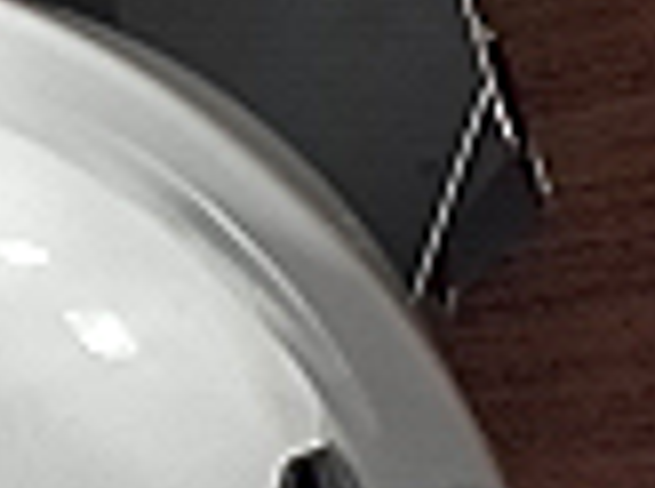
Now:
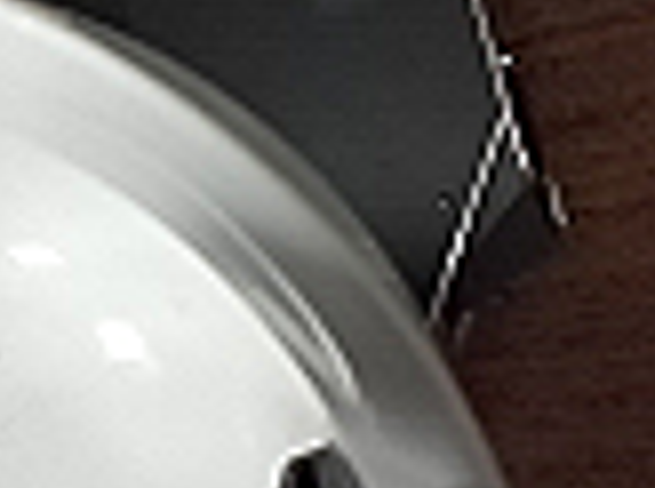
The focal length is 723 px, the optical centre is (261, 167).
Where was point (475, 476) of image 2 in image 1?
on the gripper
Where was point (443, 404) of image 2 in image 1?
on the gripper
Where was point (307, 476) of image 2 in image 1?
on the gripper
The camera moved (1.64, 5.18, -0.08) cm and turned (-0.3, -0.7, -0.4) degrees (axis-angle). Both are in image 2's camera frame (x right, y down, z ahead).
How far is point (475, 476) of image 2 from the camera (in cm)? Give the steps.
Same point in image 1: it moves with the camera, so can't triangulate
Depth ~ 11.6 cm
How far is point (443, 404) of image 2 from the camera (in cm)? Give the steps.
Same point in image 1: it moves with the camera, so can't triangulate
Depth ~ 11.7 cm
